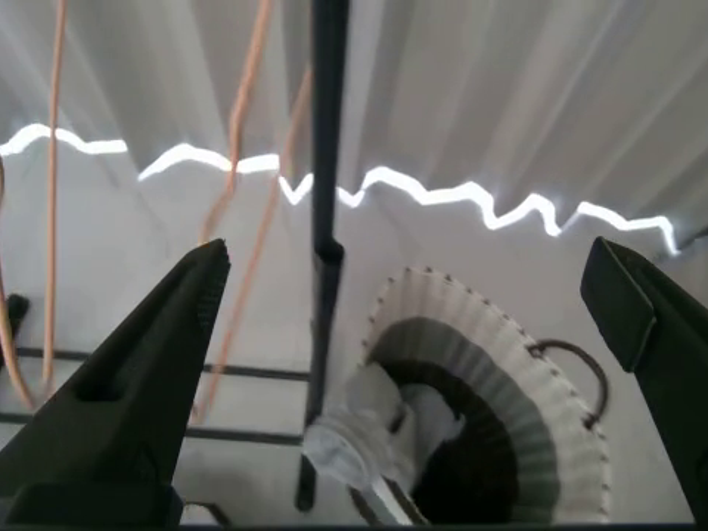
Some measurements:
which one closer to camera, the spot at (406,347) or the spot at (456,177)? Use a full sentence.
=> Weighing the spot at (406,347) against the spot at (456,177) for camera distance, the nearer is the spot at (406,347).
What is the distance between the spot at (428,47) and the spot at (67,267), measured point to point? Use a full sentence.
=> The distance of the spot at (428,47) from the spot at (67,267) is about 101.5cm.
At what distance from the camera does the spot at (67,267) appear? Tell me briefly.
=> The spot at (67,267) lies at roughly 121.7cm from the camera.
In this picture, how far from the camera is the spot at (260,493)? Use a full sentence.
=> Seen from the camera, the spot at (260,493) lies at a depth of 102.0cm.
